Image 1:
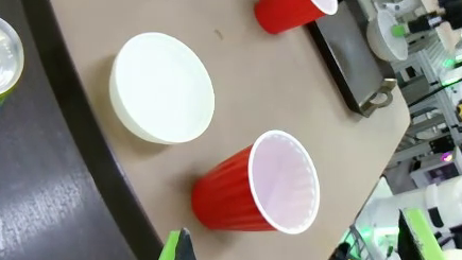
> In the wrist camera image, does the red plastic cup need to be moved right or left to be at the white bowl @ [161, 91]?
left
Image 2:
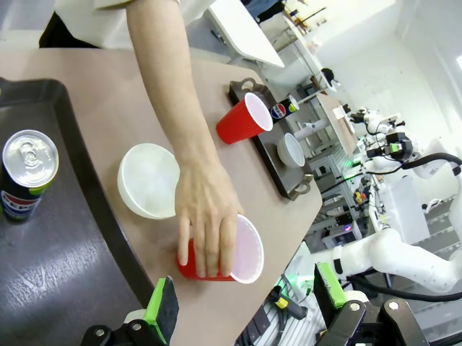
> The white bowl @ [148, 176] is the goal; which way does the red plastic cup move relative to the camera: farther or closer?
closer
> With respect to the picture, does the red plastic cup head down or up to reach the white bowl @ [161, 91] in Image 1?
up
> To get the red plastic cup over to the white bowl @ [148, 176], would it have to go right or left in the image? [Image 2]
left
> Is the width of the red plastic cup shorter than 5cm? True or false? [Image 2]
false
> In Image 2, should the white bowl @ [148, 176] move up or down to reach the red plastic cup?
up
